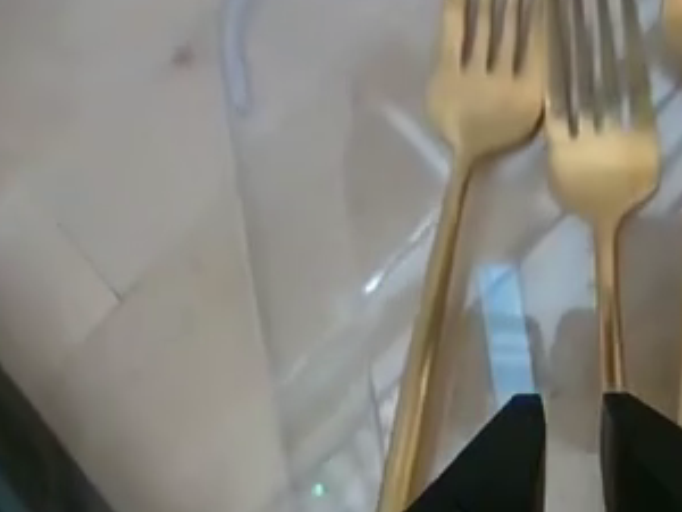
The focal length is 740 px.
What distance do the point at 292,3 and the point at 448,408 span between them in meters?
0.102

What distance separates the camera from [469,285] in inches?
6.42

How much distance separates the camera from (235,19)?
191 mm

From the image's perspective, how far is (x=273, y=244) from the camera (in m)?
0.185

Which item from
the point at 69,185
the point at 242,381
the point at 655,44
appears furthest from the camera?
the point at 69,185

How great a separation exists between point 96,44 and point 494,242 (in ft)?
0.388

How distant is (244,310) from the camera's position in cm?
19.0

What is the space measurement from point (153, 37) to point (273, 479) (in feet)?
0.377

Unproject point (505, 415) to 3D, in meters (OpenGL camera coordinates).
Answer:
(0.021, -0.021, -0.092)

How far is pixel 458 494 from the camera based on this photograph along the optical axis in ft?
0.230

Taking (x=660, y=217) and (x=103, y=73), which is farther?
(x=103, y=73)

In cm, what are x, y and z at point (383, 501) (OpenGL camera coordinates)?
(1.0, -5.7, -17.1)

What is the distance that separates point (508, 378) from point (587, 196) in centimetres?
4.4

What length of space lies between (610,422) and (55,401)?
0.165 meters

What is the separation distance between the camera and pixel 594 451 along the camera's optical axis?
5.96 inches

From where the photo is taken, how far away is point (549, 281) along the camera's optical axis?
0.155 m

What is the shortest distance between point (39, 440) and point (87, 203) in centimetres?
6.3

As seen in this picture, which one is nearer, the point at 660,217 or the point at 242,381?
the point at 660,217

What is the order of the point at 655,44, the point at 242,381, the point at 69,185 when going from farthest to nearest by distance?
1. the point at 69,185
2. the point at 242,381
3. the point at 655,44

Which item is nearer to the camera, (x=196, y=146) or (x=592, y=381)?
(x=592, y=381)

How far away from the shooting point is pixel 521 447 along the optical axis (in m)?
0.081

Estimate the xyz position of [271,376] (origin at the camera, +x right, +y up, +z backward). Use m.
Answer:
(-0.016, -0.030, -0.186)

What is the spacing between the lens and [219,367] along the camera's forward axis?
0.193 m
